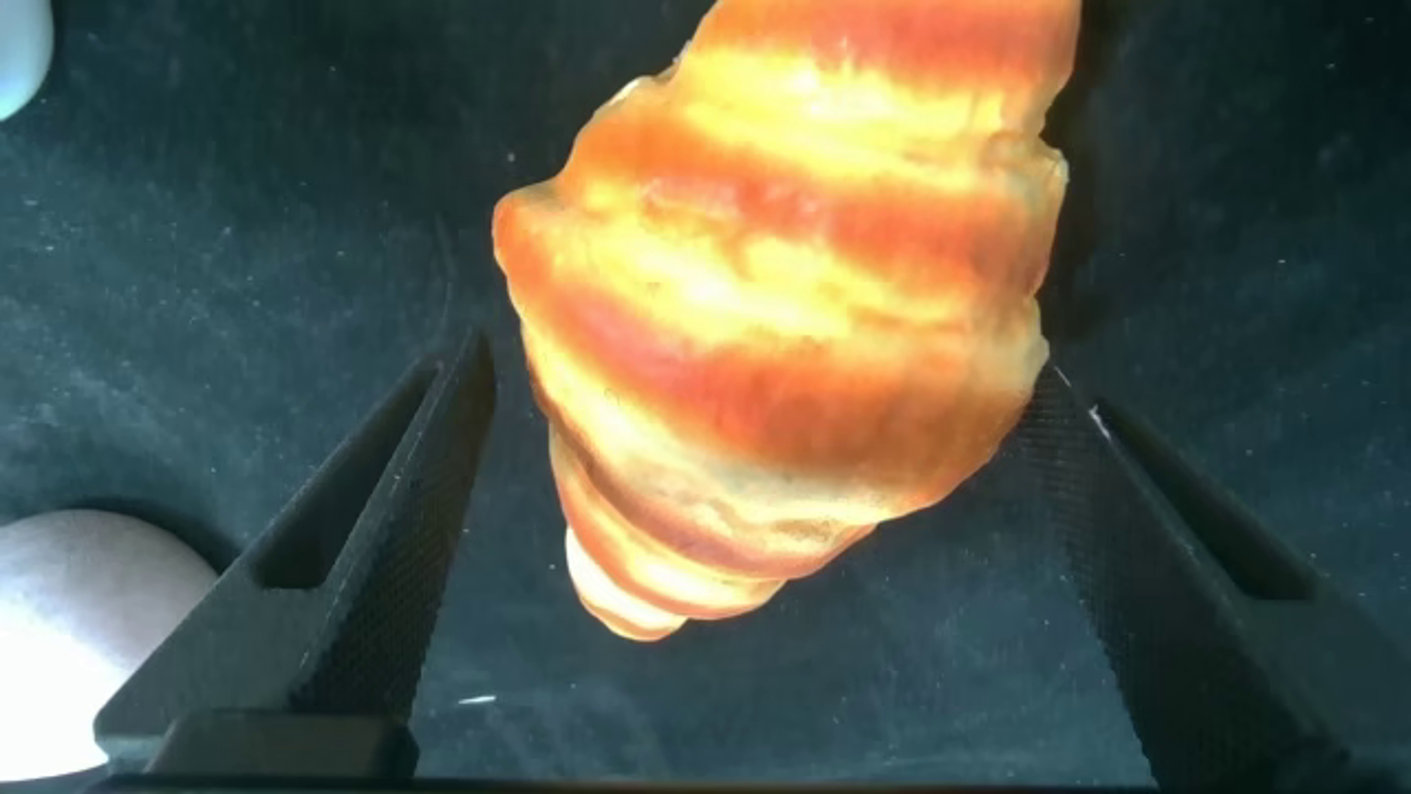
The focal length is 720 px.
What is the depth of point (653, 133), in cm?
8.7
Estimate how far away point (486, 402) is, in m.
0.123
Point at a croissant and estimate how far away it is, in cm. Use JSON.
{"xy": [794, 287], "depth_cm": 8.3}
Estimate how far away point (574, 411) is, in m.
0.099
